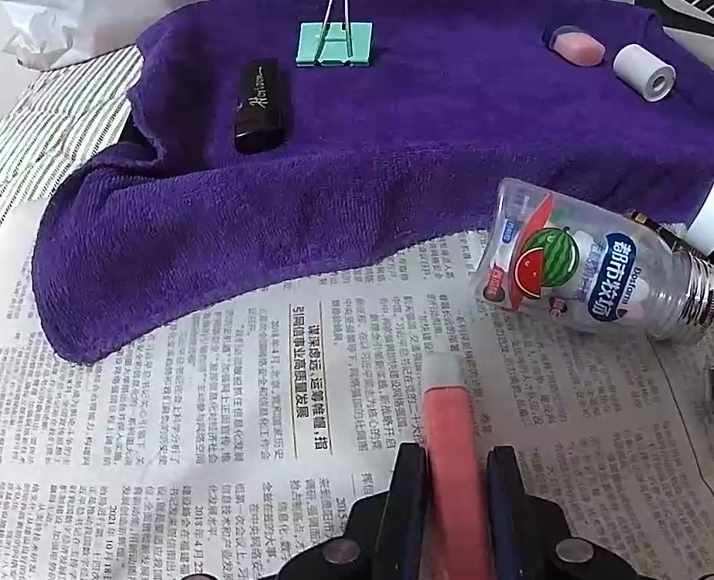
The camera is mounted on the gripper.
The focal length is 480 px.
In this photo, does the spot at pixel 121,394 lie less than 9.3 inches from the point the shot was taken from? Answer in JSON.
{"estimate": true}
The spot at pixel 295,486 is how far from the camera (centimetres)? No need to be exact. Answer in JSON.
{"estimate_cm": 12}
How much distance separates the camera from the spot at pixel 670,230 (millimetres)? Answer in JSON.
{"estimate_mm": 177}
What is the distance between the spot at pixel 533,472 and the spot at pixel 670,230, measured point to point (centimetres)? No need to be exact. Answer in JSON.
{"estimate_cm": 13}
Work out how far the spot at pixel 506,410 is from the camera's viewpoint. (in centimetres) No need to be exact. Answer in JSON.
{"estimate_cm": 13}
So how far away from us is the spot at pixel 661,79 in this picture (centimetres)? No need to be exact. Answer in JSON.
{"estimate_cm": 23}
